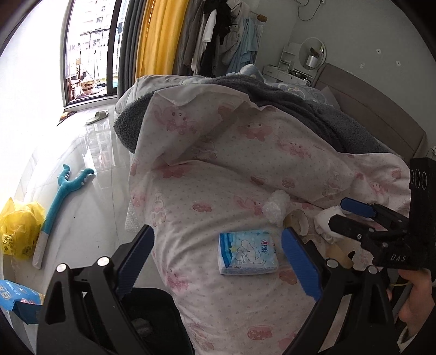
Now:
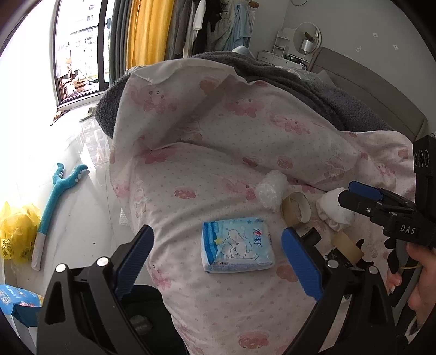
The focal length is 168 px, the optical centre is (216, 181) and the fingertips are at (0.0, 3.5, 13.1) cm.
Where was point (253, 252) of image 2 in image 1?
[261, 258]
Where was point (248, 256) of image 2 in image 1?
[257, 261]
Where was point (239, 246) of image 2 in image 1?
[249, 253]
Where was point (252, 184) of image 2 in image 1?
[259, 201]
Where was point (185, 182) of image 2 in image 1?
[201, 197]
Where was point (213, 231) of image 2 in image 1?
[228, 241]
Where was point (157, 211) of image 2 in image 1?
[177, 222]
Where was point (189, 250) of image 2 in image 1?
[206, 256]
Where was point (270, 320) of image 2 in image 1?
[273, 315]
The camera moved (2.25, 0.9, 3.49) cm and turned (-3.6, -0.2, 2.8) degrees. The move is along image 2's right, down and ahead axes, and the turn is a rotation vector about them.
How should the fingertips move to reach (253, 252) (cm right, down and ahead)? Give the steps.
Same point in image 1: (261, 258)
Lens distortion: too large to triangulate
Depth ≈ 15.4 cm
Right of the camera ≈ 3.6 cm
Down from the camera ≈ 7.1 cm
Offset = (right, down, depth) - fingertips = (3.6, 7.1, 15.4) - (0.0, 3.5, 13.1) = (3.6, 3.6, 2.3) cm
Would closing now pinch that exact spot? no
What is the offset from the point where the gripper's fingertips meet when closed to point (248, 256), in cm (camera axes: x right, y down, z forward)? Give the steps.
Same point in image 1: (257, 261)
Lens distortion: too large to triangulate
Depth ≈ 15.2 cm
Right of the camera ≈ 3.1 cm
Down from the camera ≈ 7.4 cm
Offset = (right, down, depth) - fingertips = (3.1, 7.4, 15.2) - (0.0, 3.5, 13.1) = (3.1, 3.9, 2.1) cm
Would closing now pinch that exact spot? no
